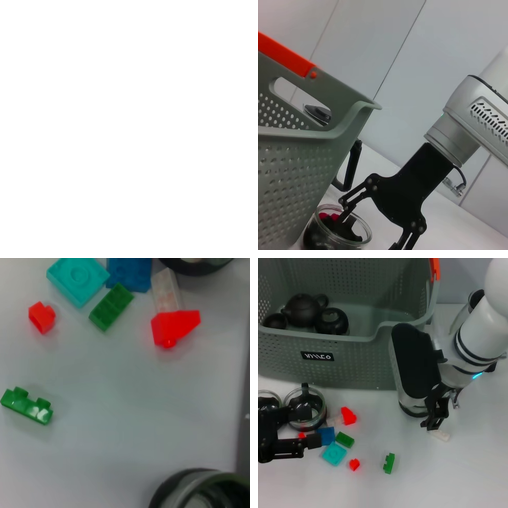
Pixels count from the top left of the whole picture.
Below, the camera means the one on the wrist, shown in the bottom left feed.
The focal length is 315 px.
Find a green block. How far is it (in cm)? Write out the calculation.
Pixel: (27, 406)
Edge pixels: (4, 393), (51, 415)
Apparent span = sqrt((51 - 4)^2 + (415 - 393)^2) = 52 px
Actual span ≈ 3.2 cm
Distance from the camera = focal length * actual span / apparent span = 315 * 3.2 / 52 = 19.4 cm
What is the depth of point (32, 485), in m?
0.197
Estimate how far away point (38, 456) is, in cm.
20.1
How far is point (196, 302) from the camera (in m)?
0.248
